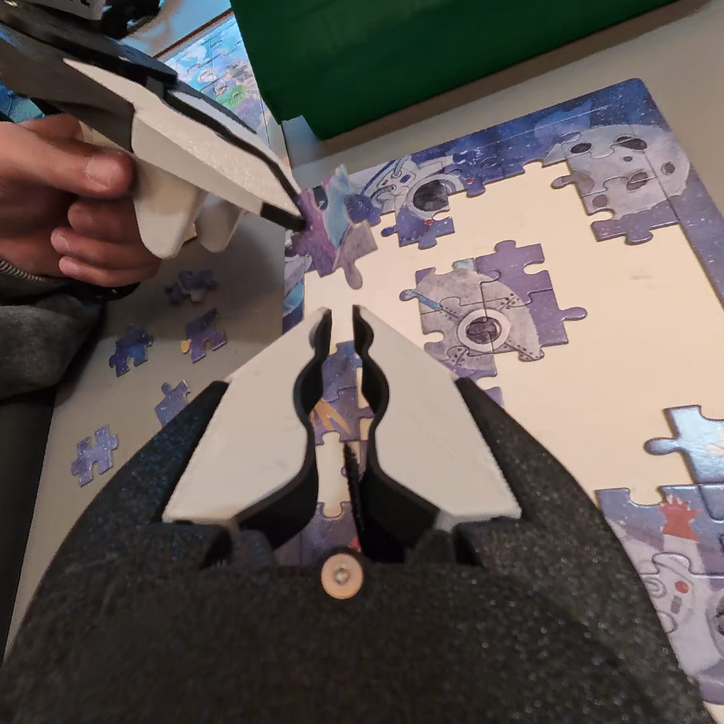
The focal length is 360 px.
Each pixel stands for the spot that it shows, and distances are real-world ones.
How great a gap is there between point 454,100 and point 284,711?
29.8 cm

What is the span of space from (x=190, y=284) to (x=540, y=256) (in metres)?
0.229

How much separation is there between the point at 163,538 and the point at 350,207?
8.60 inches

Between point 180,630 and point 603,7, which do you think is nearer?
point 180,630

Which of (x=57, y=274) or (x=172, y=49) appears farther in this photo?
(x=172, y=49)

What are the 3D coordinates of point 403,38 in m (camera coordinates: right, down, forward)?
(0.024, -0.190, 0.203)

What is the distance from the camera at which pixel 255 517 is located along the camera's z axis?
65 millimetres

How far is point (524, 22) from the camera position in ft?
0.669

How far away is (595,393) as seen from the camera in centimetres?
15.5

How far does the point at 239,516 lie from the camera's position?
0.209 ft

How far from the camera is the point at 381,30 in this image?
19.8cm

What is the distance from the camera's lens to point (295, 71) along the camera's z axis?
0.213 metres

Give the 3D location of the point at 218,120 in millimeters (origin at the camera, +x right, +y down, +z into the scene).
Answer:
(-63, -106, 149)

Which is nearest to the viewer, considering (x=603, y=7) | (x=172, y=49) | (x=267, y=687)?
(x=267, y=687)

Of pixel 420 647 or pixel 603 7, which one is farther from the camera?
pixel 603 7

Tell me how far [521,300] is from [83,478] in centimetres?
28.3

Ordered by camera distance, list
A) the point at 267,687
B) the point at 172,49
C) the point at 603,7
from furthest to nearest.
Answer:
the point at 172,49
the point at 603,7
the point at 267,687

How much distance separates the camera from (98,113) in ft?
0.390

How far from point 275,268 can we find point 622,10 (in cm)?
25.3

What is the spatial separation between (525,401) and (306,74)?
0.230m

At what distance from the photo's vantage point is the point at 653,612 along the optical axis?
0.180 feet

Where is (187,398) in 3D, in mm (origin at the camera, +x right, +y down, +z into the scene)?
(-111, 23, 225)

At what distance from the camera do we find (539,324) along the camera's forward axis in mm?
170
